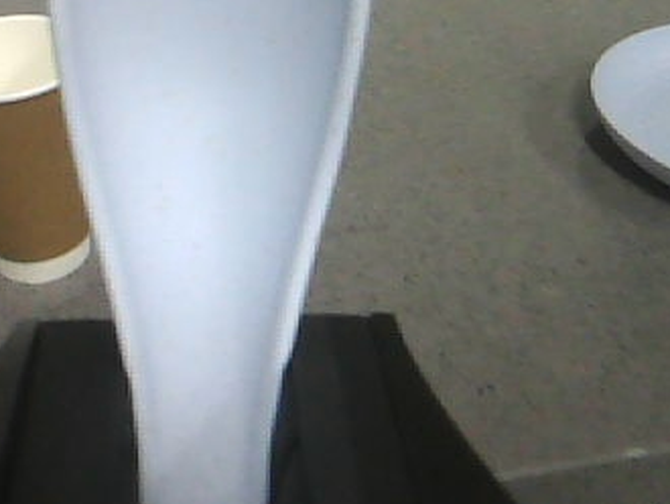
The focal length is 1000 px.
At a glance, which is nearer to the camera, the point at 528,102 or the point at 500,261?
the point at 500,261

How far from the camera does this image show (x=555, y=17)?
817 mm

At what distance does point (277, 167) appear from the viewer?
119 mm

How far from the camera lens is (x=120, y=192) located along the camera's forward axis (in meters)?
0.118

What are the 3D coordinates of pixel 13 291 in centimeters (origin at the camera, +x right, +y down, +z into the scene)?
(-18.0, 2.3, 54.9)

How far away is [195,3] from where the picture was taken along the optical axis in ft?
0.379

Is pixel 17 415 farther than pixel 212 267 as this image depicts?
No

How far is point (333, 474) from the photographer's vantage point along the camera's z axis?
9.6cm

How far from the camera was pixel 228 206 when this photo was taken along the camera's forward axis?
0.390 ft

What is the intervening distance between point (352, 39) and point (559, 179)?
0.547 metres

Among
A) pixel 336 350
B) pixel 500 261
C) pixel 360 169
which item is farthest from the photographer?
pixel 360 169

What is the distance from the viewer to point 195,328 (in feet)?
0.378

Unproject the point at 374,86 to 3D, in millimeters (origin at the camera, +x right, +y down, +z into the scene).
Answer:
(29, -121, 731)

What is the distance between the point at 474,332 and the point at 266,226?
430 mm

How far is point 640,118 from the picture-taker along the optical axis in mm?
675

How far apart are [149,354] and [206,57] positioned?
3.6 cm

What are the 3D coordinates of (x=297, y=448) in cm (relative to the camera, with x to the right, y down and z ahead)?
(-0.4, 1.9, 10.1)

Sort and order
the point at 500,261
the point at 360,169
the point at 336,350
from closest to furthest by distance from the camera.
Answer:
the point at 336,350 < the point at 500,261 < the point at 360,169

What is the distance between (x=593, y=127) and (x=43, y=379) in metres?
0.630

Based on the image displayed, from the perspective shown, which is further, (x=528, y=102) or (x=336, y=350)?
(x=528, y=102)

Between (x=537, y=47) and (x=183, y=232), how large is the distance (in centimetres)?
69.8

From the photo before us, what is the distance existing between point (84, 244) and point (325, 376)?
470 mm

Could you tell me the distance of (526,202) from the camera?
2.058 feet
